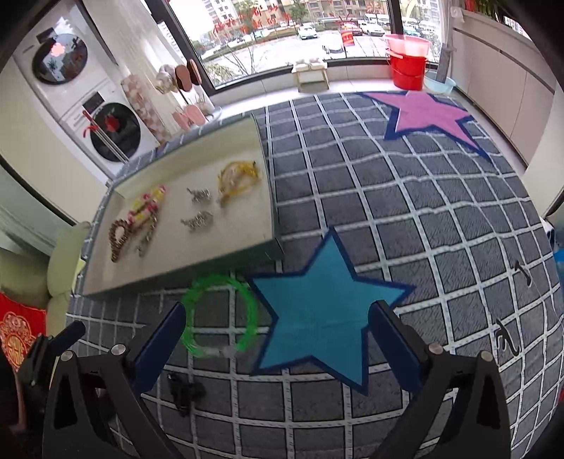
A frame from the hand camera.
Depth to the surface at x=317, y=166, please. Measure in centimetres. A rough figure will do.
23 cm
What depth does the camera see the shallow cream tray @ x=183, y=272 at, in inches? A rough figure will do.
7 in
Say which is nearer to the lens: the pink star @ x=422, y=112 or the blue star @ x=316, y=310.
the blue star
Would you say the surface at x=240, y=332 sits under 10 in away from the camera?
yes
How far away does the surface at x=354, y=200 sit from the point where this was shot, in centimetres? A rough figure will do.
19 cm
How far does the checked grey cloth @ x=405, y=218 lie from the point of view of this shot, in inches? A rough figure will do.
7 in
